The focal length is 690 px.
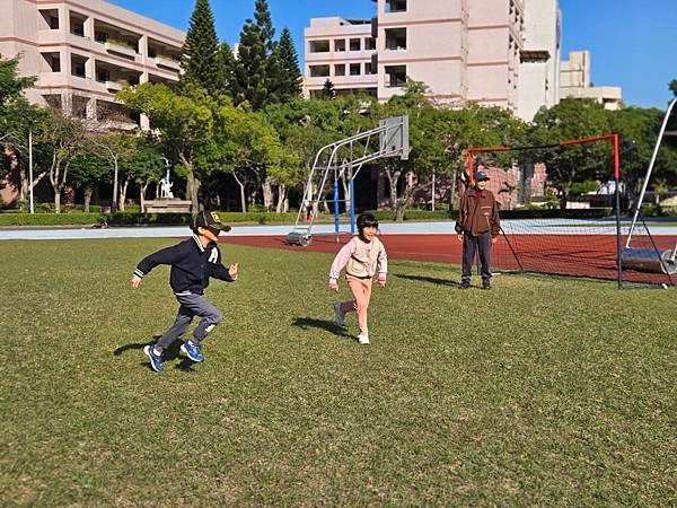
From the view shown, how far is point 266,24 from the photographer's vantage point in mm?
50312

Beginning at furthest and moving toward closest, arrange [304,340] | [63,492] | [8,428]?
1. [304,340]
2. [8,428]
3. [63,492]

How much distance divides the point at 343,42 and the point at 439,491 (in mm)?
64415

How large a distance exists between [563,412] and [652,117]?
56446 millimetres

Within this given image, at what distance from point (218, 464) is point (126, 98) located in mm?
31540

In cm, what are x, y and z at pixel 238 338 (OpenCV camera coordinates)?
(-107, 90, 736)

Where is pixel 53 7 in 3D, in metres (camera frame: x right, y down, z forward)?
(-19.09, -16.52, 46.09)

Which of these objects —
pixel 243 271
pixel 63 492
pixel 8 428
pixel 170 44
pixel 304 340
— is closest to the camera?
pixel 63 492

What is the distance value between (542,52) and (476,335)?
66526mm

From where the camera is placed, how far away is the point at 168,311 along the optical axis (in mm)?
9094

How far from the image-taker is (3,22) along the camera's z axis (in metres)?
44.6

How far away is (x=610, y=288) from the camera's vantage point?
35.7ft

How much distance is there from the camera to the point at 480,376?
5777 mm

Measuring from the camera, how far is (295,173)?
4053 centimetres

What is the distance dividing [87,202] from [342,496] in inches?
1717

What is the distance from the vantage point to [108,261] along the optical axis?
16156 millimetres

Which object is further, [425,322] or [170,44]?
[170,44]

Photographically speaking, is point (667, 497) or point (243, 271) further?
point (243, 271)

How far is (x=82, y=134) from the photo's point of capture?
129 ft

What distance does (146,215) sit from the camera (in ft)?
117

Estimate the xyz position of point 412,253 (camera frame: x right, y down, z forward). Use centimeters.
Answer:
(202, -2, 1880)

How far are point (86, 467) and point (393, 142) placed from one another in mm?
21686

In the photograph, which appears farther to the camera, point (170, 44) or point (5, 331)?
point (170, 44)
